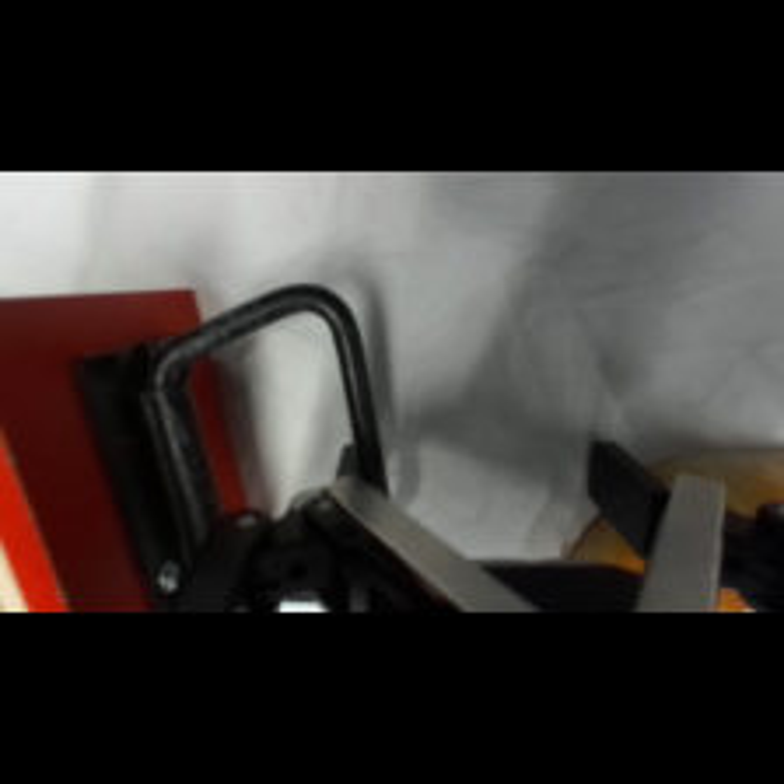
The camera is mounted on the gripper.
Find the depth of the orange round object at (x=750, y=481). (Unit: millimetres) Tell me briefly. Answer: It's roughly 135 mm from the lens.
